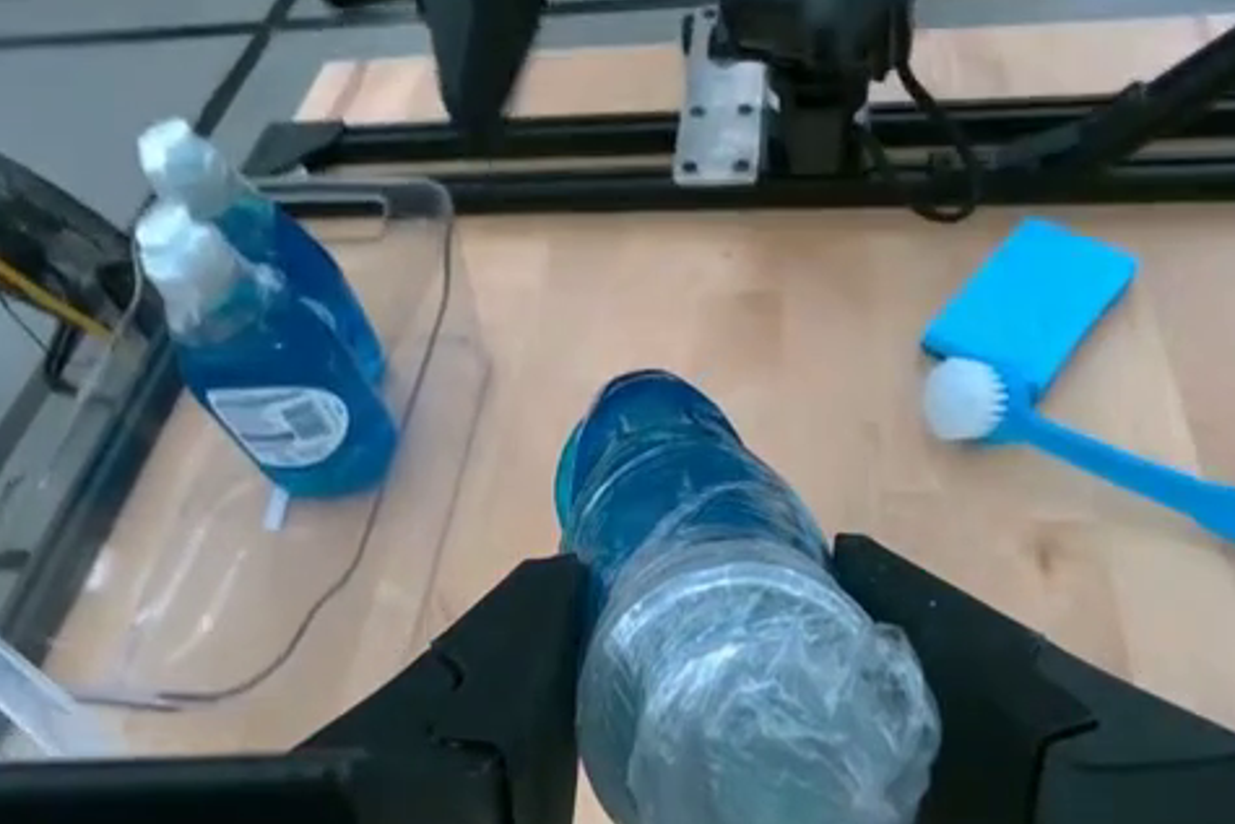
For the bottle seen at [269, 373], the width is 2.7 inches.
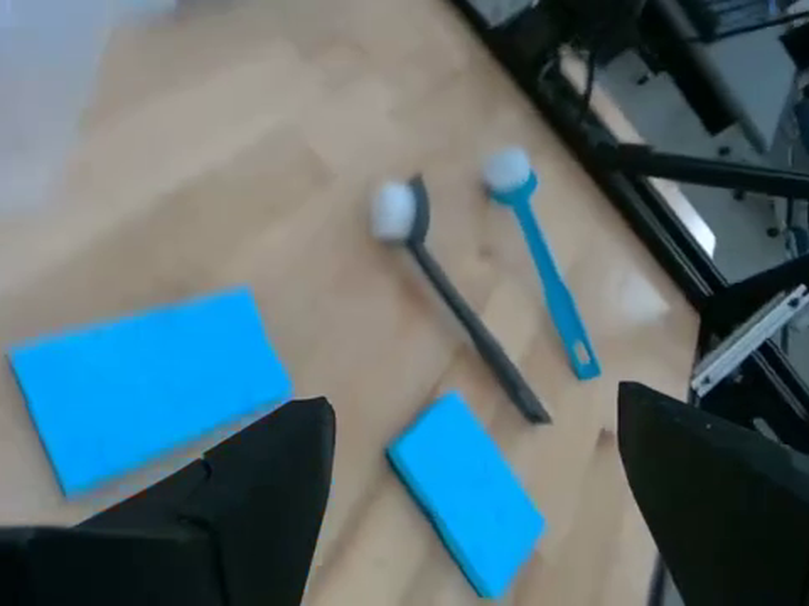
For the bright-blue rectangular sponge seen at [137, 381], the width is 2.4 inches.
